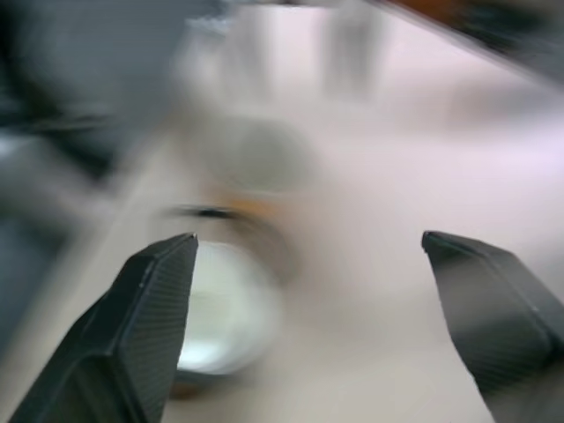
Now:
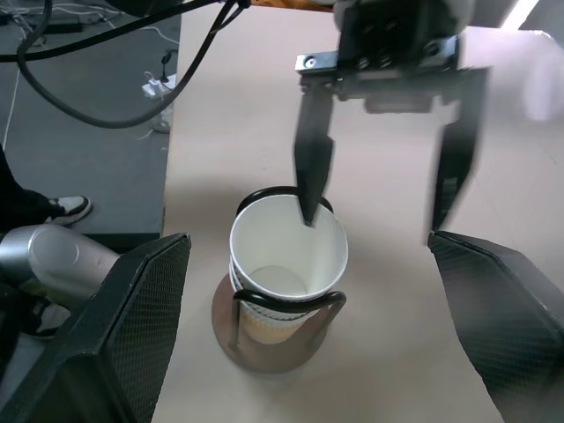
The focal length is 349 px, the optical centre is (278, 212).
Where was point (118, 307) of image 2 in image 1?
on the gripper
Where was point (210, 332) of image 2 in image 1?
hidden
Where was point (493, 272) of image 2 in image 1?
on the gripper
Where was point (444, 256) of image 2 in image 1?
on the gripper
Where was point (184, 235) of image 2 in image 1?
on the gripper
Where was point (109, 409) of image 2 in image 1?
on the gripper
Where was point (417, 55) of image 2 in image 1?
moved
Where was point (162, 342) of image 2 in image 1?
on the gripper
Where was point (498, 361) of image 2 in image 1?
on the gripper
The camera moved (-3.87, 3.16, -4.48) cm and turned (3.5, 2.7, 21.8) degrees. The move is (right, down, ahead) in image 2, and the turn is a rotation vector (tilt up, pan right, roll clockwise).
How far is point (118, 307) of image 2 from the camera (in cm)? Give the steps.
Match in image 1: it moves with the camera, so can't triangulate
Estimated depth: about 6.3 cm
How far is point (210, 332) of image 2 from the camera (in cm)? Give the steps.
Match in image 1: hidden, so can't triangulate
Estimated depth: about 29.4 cm
